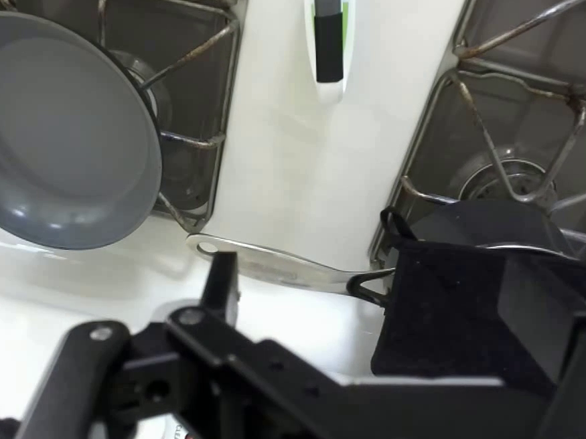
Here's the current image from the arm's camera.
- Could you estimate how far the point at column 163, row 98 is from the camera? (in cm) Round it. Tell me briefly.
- About 46 centimetres from the camera.
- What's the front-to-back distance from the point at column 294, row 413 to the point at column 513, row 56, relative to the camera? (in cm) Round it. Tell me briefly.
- 34 centimetres.
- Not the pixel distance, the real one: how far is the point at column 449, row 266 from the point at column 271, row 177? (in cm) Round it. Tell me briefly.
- approx 20 centimetres
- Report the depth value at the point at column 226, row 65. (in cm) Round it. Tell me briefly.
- Depth: 43 centimetres.
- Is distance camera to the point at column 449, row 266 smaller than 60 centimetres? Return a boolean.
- true
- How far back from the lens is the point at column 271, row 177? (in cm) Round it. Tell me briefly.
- Close to 48 centimetres.
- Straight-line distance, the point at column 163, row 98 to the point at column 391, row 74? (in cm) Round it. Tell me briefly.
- Straight line: 21 centimetres.
